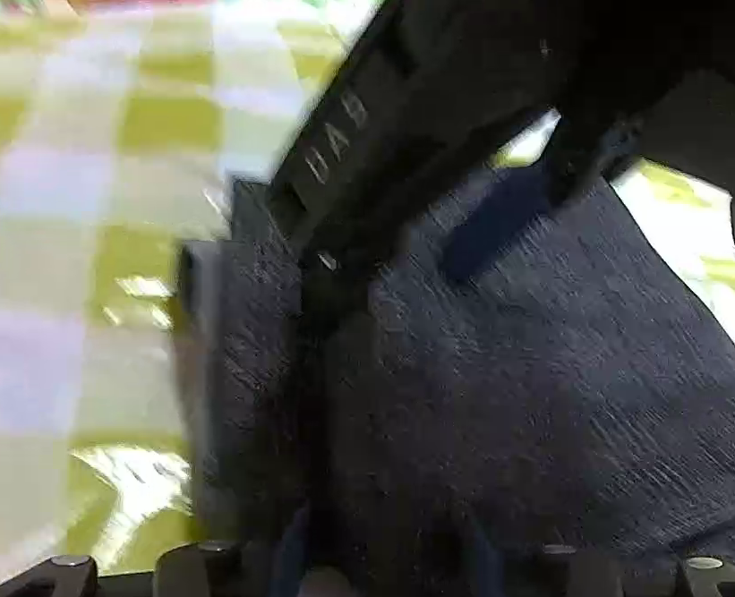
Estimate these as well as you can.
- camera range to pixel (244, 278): 7 inches
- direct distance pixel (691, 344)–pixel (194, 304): 7 inches
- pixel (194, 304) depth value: 9 inches
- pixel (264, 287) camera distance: 7 inches
